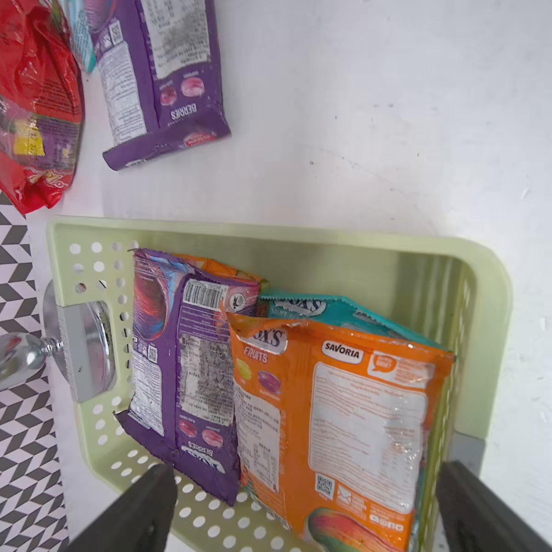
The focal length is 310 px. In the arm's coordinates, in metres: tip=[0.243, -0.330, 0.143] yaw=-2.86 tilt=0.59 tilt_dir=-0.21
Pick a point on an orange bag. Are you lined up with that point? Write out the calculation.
Orange bag: pixel (336, 392)
Where the gripper would land: (358, 384)
Offset right in the picture ≈ -0.011 m
Offset up in the picture ≈ -0.006 m
Picture right, in the arm's axes = (cos(yaw), sin(yaw)) = (cos(-2.86), sin(-2.86)) = (-0.961, -0.278)
Picture up, in the arm's axes = (-sin(yaw), cos(yaw)) = (0.278, -0.961)
Move = offset right × picture right + offset up × picture up = -0.011 × (-0.961, -0.278) + (-0.006) × (0.278, -0.961) = (0.009, 0.009) m
New position = tip + move = (0.243, -0.330) + (0.009, 0.009) = (0.252, -0.321) m
Distance to move = √(0.009² + 0.009²) = 0.013 m
Lined up (within 0.02 m)? 0.013 < 0.02, so yes
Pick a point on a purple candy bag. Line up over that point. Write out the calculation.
Purple candy bag: pixel (155, 43)
Where the gripper would land: (358, 384)
Offset right in the picture ≈ -0.177 m
Offset up in the picture ≈ 0.197 m
Picture right, in the arm's axes = (cos(yaw), sin(yaw)) = (cos(-2.86), sin(-2.86)) = (-0.961, -0.278)
Picture up, in the arm's axes = (-sin(yaw), cos(yaw)) = (0.278, -0.961)
Move = offset right × picture right + offset up × picture up = -0.177 × (-0.961, -0.278) + 0.197 × (0.278, -0.961) = (0.225, -0.140) m
New position = tip + move = (0.243, -0.330) + (0.225, -0.140) = (0.468, -0.470) m
Distance to move = √(0.225² + (-0.140)²) = 0.265 m
Lined up to begin with (within 0.02 m)? 0.265 ≥ 0.02, so no
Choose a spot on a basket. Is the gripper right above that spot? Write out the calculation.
Basket: pixel (434, 282)
Where the gripper would land: (358, 384)
Offset right in the picture ≈ 0.024 m
Offset up in the picture ≈ 0.040 m
Picture right, in the arm's axes = (cos(yaw), sin(yaw)) = (cos(-2.86), sin(-2.86)) = (-0.961, -0.278)
Picture up, in the arm's axes = (-sin(yaw), cos(yaw)) = (0.278, -0.961)
Move = offset right × picture right + offset up × picture up = 0.024 × (-0.961, -0.278) + 0.040 × (0.278, -0.961) = (-0.012, -0.045) m
New position = tip + move = (0.243, -0.330) + (-0.012, -0.045) = (0.231, -0.375) m
Distance to move = √((-0.012)² + (-0.045)²) = 0.047 m
Lined up (within 0.02 m)? 0.047 ≥ 0.02, so no
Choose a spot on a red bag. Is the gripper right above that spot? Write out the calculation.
Red bag: pixel (20, 67)
Where the gripper would land: (358, 384)
Offset right in the picture ≈ -0.305 m
Offset up in the picture ≈ 0.195 m
Picture right, in the arm's axes = (cos(yaw), sin(yaw)) = (cos(-2.86), sin(-2.86)) = (-0.961, -0.278)
Picture up, in the arm's axes = (-sin(yaw), cos(yaw)) = (0.278, -0.961)
Move = offset right × picture right + offset up × picture up = -0.305 × (-0.961, -0.278) + 0.195 × (0.278, -0.961) = (0.347, -0.103) m
New position = tip + move = (0.243, -0.330) + (0.347, -0.103) = (0.590, -0.433) m
Distance to move = √(0.347² + (-0.103)²) = 0.362 m
Lined up (within 0.02 m)? 0.362 ≥ 0.02, so no
